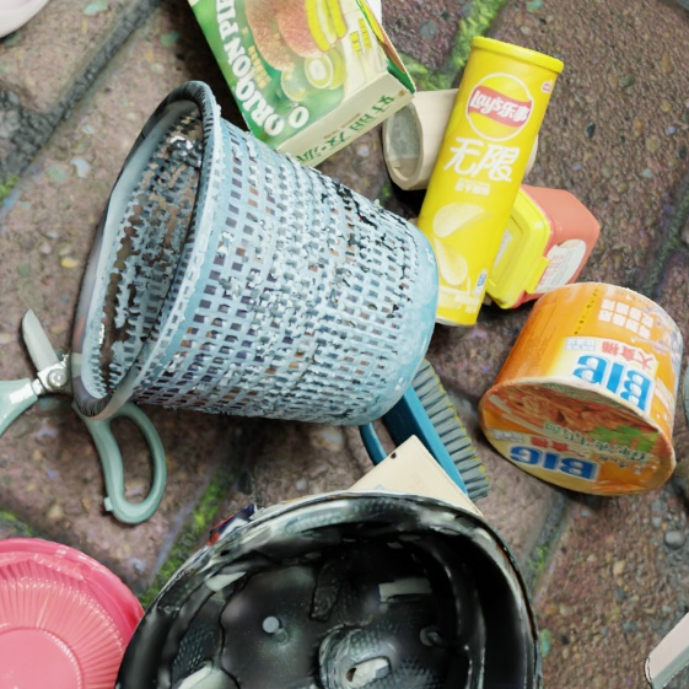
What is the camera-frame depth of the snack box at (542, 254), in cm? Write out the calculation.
Edges: (555, 188), (512, 308)
True size across the view: about 10.4 cm
Size in the image = sqrt((555 - 512)^2 + (308 - 188)^2) = 127 px
Focal length: about 1130 px
Distance = focal length * true size / size in the image = 1130 * 10.4 / 127 = 92.5 cm
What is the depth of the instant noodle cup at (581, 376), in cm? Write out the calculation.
Edges: (582, 282), (582, 493)
True size across the view: about 16.4 cm
Size in the image = 493 - 282 = 211 px
Distance = focal length * true size / size in the image = 1130 * 16.4 / 211 = 87.8 cm
